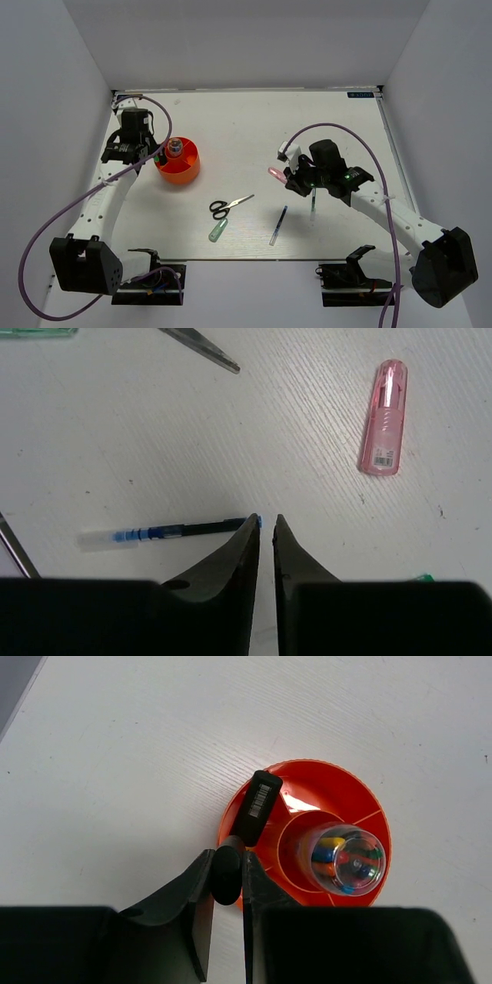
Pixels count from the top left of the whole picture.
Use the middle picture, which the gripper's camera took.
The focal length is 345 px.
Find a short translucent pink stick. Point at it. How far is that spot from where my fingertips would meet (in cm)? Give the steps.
Where the fingertips would meet: pixel (266, 522), depth ≈ 14.9 cm
Short translucent pink stick: pixel (384, 417), depth ≈ 24.8 cm
Ahead = object depth − fingertip depth = 24.8 − 14.9 = 9.9 cm
Right of the fingertips ≈ 8.1 cm
Down from the fingertips ≈ -6.4 cm
Distance = √(ahead² + right² + down²) = √(9.9² + 8.1² + (-6.4)²) = 14.3 cm
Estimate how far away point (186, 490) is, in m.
0.263
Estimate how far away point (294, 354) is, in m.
0.258
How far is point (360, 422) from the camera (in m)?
0.260
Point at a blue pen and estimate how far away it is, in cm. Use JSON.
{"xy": [167, 531], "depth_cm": 25.8}
